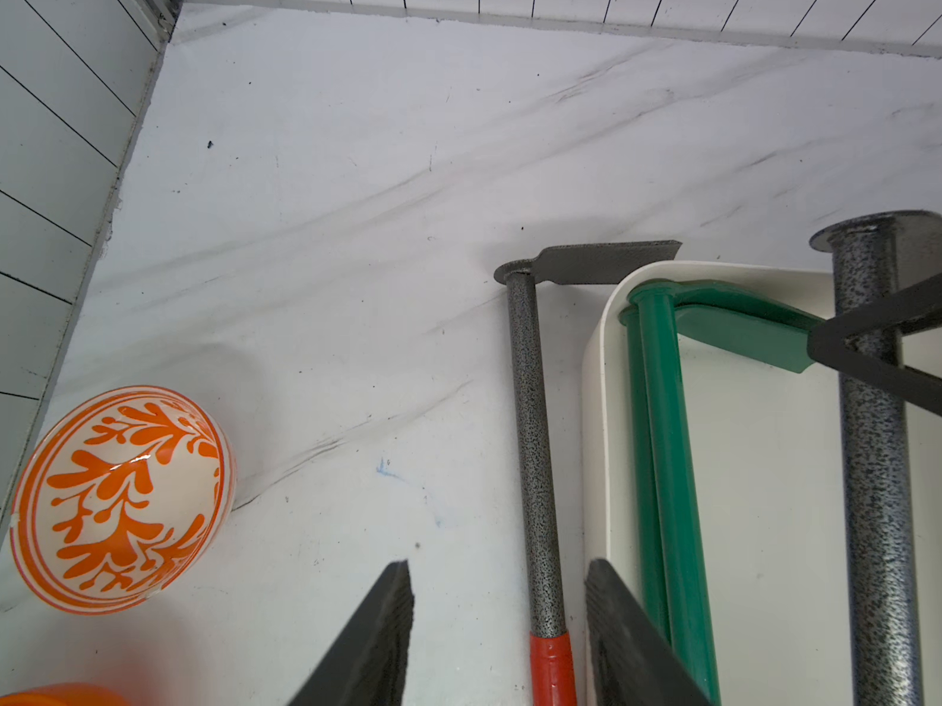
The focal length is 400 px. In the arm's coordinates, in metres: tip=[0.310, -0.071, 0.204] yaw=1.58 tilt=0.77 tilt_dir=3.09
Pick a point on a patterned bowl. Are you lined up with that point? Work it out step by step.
Patterned bowl: at (121, 500)
Where the gripper would land, going straight down: (461, 514)
Gap right in the image ≈ -0.218 m
Gap up in the image ≈ 0.010 m
Image right, in the arm's axes = (cos(yaw), sin(yaw)) = (cos(1.58), sin(1.58)) = (-0.009, 1.000)
Image up, in the arm's axes = (-sin(yaw), cos(yaw)) = (-1.000, -0.009)
Move = gap right × image right + gap up × image up = -0.218 × (-0.009, 1.000) + 0.010 × (-1.000, -0.009) = (-0.008, -0.218) m
Target = tip + move = (0.310, -0.071) + (-0.008, -0.218) = (0.302, -0.289) m
Distance to move = √((-0.008)² + (-0.218)²) = 0.218 m
Lined up (within 0.02 m)? 0.218 ≥ 0.02, so no
